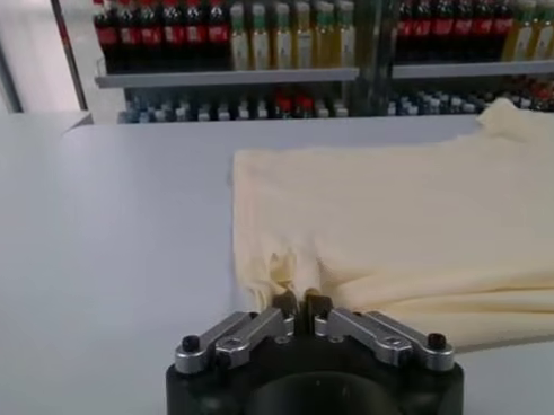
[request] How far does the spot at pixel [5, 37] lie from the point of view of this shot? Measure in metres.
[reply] 1.78
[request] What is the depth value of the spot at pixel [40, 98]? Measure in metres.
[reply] 1.95
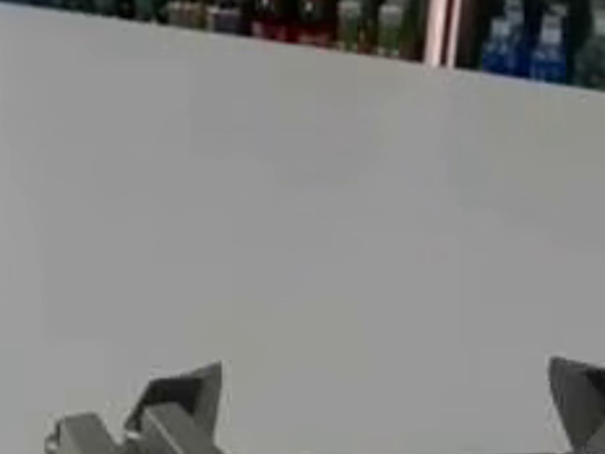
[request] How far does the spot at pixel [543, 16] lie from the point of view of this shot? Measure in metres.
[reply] 1.46
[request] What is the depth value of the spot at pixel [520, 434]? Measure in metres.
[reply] 0.33
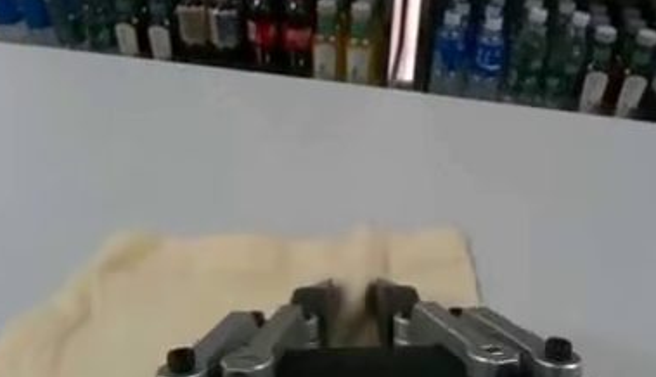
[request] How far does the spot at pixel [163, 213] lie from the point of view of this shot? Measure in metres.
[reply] 0.38
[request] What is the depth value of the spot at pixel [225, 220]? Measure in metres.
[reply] 0.38
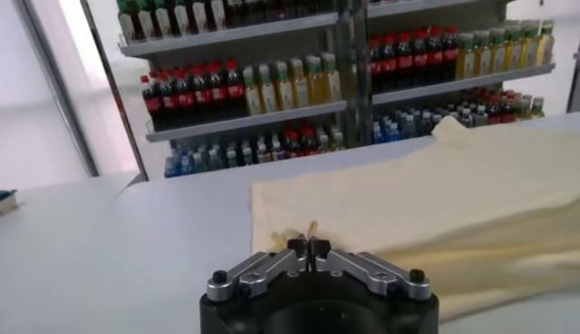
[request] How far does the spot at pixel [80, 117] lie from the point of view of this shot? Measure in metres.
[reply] 1.89
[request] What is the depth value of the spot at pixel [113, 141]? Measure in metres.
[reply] 1.98
